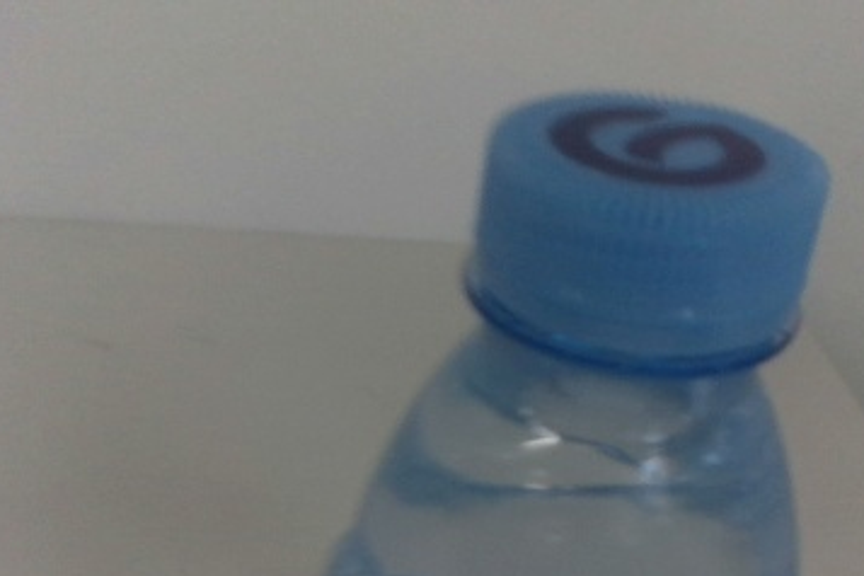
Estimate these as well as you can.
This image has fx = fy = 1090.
Could you tell me whether the blue cap would fit into a gap 0.09 m wide? Yes or no?
No
How far away does the blue cap sit from the point where this was shot?
0.451 m
